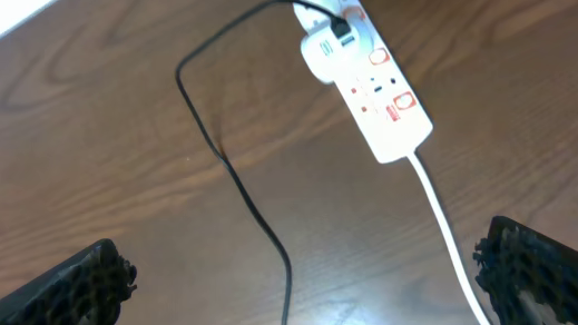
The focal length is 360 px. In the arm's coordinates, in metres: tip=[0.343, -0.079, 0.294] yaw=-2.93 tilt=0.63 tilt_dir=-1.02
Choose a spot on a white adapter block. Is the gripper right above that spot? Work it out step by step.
White adapter block: at (394, 122)
Going straight down, the gripper lands at: (358, 203)
Gap right in the picture ≈ 0.040 m
Gap up in the picture ≈ 0.081 m
Picture right, in the arm's axes = (cos(yaw), sin(yaw)) = (cos(-2.93), sin(-2.93)) = (-0.978, -0.210)
Picture up, in the arm's axes = (-sin(yaw), cos(yaw)) = (0.210, -0.978)
Move = gap right × picture right + gap up × picture up = 0.040 × (-0.978, -0.210) + 0.081 × (0.210, -0.978) = (-0.022, -0.088) m
Target = tip + move = (0.343, -0.079) + (-0.022, -0.088) = (0.321, -0.167) m
Length of the move = √((-0.022)² + (-0.088)²) = 0.091 m
Lined up (within 0.02 m)? 0.091 ≥ 0.02, so no
